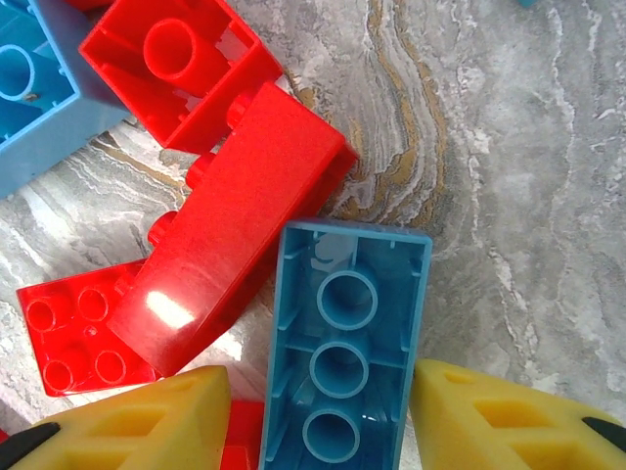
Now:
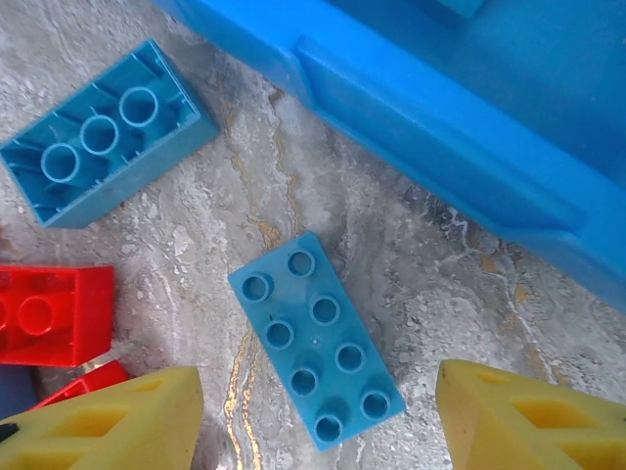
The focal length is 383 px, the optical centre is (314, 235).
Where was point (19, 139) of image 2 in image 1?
out of view
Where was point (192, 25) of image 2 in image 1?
out of view
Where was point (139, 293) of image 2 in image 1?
out of view
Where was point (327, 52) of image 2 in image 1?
out of view
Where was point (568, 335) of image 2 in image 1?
out of view
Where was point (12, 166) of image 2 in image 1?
out of view
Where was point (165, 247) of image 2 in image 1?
out of view
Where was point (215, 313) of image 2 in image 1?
out of view
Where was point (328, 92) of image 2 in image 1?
out of view
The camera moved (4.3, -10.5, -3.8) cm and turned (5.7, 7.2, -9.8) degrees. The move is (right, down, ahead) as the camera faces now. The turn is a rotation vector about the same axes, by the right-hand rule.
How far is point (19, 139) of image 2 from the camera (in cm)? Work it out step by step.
In image 1: out of view, so can't triangulate
Depth ≈ 12.4 cm
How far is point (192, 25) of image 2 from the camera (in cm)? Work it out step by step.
In image 1: out of view, so can't triangulate
Depth ≈ 11.5 cm
